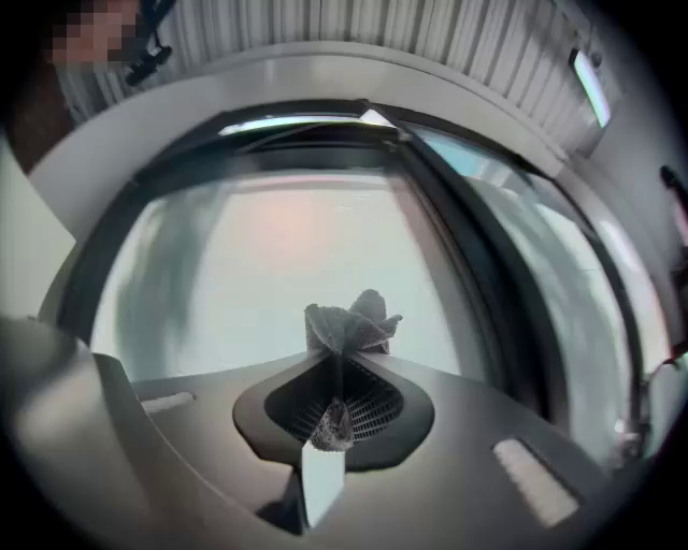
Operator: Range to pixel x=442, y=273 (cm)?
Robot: 21.5
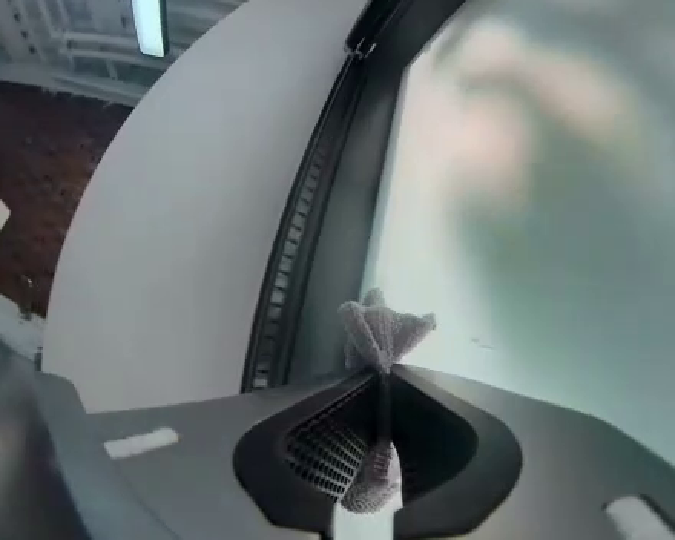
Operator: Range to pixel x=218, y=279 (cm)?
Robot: 28.8
